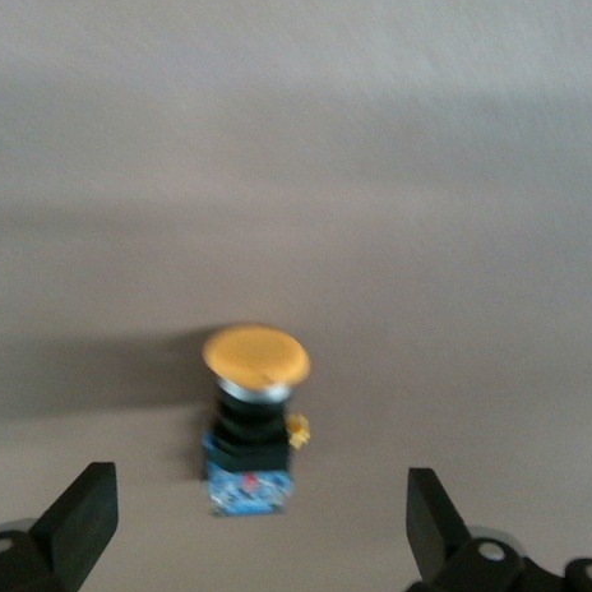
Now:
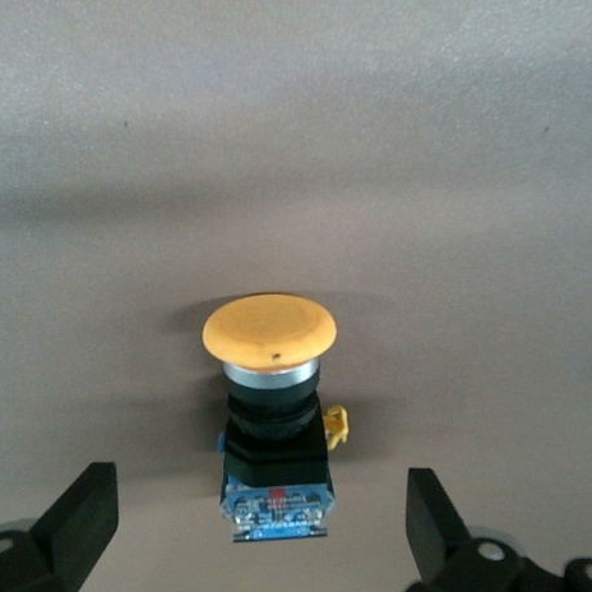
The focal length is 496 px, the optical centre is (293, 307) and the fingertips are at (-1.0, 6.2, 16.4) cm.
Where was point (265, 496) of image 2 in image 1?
[240, 480]
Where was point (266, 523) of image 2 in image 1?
[238, 502]
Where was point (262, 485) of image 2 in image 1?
[238, 471]
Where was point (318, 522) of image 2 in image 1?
[278, 502]
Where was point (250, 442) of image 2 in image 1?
[234, 439]
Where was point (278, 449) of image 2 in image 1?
[255, 446]
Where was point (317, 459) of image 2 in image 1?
[282, 454]
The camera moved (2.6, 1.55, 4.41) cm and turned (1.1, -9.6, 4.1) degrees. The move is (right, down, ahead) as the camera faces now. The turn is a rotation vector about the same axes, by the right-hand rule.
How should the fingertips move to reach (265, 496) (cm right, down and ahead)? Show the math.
Match in image 1: (240, 480)
Lens distortion: small
With the camera's turn undone = (240, 480) rotated by (-1.1, 9.6, -4.1) degrees = (336, 491)
Shift in x = 336 - 265 = 71 px
Pixels from centre = 336 - 293 = 43 px
Depth = (focal length * move right - pixels from centre * move ahead) / shift = (496 * 2.6 - 43 * 4.41) / 71 = (1289.6 - 189.63) / 71 = 1099.97 / 71 = 15.5 cm
Right of the camera = (x - centre x) * depth / focal length = (265 - 293) * 15.5 / 496 = -0.9 cm
Down from the camera = (y - centre y) * depth / focal length = (496 - 307) * 15.5 / 496 = 5.9 cm
Offset = (right, down, depth) - fingertips = (-0.9, 5.9, 15.5) - (-1.0, 6.2, 16.4) = (0.1, -0.3, -0.9) cm
If I closed now, would that point be between the fingertips? yes
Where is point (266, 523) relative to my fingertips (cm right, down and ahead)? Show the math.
Match in image 1: (238, 502)
Lens distortion: small
With the camera's turn undone = (238, 502) rotated by (-1.1, 9.6, -4.1) degrees = (336, 513)
Shift in x = 336 - 266 = 70 px
Pixels from centre = 336 - 293 = 43 px
Depth = (focal length * move right - pixels from centre * move ahead) / shift = (496 * 2.6 - 43 * 4.41) / 70 = (1289.6 - 189.63) / 70 = 1099.97 / 70 = 15.7 cm
Right of the camera = (x - centre x) * depth / focal length = (266 - 293) * 15.7 / 496 = -0.9 cm
Down from the camera = (y - centre y) * depth / focal length = (523 - 307) * 15.7 / 496 = 6.8 cm
Offset = (right, down, depth) - fingertips = (-0.9, 6.8, 15.7) - (-1.0, 6.2, 16.4) = (0.1, 0.6, -0.7) cm
If I closed now, would that point be between the fingertips? yes
